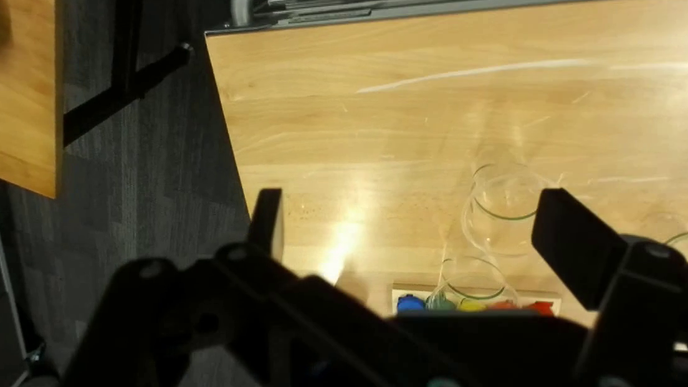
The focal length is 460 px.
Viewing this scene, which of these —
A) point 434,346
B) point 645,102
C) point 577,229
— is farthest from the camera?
point 645,102

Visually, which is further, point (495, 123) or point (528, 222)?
point (528, 222)

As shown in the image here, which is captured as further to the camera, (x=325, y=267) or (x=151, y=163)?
(x=151, y=163)

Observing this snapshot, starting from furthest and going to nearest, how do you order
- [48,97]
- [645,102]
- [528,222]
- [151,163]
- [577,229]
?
1. [151,163]
2. [48,97]
3. [528,222]
4. [645,102]
5. [577,229]

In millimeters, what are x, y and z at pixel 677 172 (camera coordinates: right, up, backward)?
(346, 22, -487)

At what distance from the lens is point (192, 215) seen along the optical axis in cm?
181.9

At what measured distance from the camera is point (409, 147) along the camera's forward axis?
521mm

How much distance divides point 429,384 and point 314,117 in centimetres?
47.2

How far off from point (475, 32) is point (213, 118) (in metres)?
1.278

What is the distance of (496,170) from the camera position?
518mm

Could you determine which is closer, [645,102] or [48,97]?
[645,102]

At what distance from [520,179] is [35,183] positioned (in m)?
0.890

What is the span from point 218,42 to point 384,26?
0.611 feet

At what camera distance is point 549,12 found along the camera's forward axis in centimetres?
43.0

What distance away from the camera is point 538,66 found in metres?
0.456

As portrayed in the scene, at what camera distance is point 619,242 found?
13.0cm

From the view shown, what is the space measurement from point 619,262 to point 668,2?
40.9 centimetres

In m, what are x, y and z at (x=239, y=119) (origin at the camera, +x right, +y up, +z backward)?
(-0.125, 0.089, -0.543)

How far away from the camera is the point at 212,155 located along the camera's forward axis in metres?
1.659

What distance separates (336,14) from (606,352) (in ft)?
1.547

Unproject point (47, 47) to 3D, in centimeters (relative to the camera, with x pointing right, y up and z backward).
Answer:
(-48.5, 23.9, -73.2)

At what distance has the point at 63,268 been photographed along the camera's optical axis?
84.46 inches

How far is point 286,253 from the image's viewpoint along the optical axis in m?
0.634
